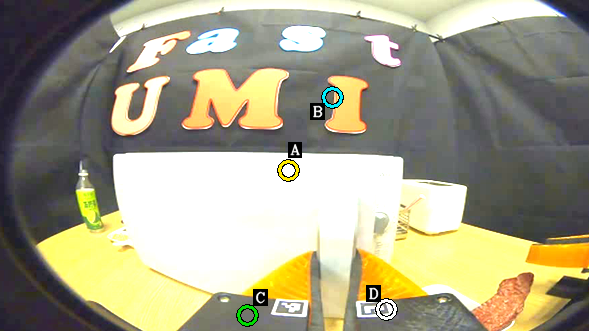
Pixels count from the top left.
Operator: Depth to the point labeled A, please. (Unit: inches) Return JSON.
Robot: {"answer_in": 6.0}
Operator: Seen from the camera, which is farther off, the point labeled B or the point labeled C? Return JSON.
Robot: {"answer": "point labeled B"}
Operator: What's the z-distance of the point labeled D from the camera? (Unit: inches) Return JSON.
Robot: {"answer_in": 2.3}
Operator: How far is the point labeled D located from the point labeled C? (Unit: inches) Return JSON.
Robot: {"answer_in": 2.1}
